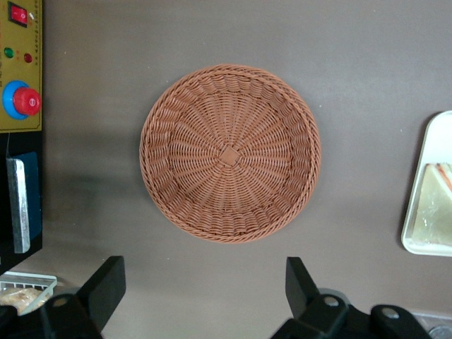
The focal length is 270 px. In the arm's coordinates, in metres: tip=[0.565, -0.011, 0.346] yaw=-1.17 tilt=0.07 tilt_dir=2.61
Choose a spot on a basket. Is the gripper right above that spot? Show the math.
Basket: at (229, 145)
Where the gripper would land: (230, 164)
Error right in the picture ≈ 0.000 m
Error up in the picture ≈ 0.034 m
Picture right, in the arm's axes = (cos(yaw), sin(yaw)) = (cos(-1.17), sin(-1.17)) = (0.390, -0.921)
Picture up, in the arm's axes = (-sin(yaw), cos(yaw)) = (0.921, 0.390)
Move = error right × picture right + error up × picture up = 0.000 × (0.390, -0.921) + 0.034 × (0.921, 0.390) = (0.031, 0.013) m
New position = tip + move = (0.565, -0.011) + (0.031, 0.013) = (0.596, 0.002) m
Length of the move = √(0.031² + 0.013²) = 0.034 m
Lined up (within 0.02 m)? 0.034 ≥ 0.02, so no
